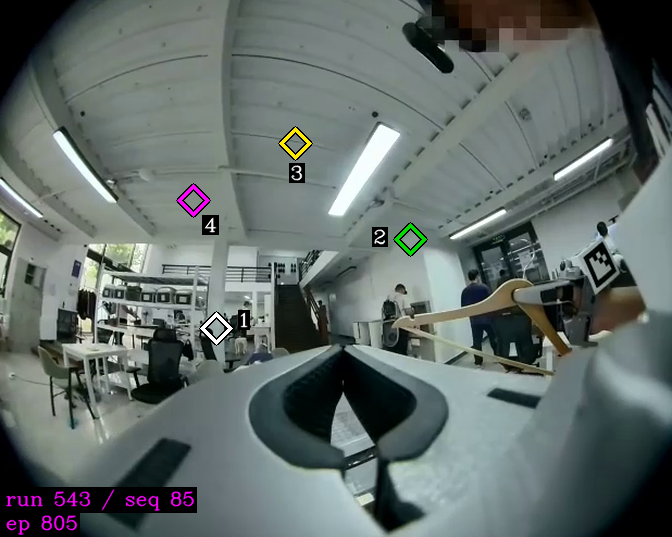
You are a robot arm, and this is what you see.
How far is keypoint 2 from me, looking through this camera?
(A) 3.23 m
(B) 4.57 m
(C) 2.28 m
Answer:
(A) 3.23 m
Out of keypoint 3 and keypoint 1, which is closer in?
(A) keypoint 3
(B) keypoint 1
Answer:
(A) keypoint 3
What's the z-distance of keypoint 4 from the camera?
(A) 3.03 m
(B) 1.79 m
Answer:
(B) 1.79 m
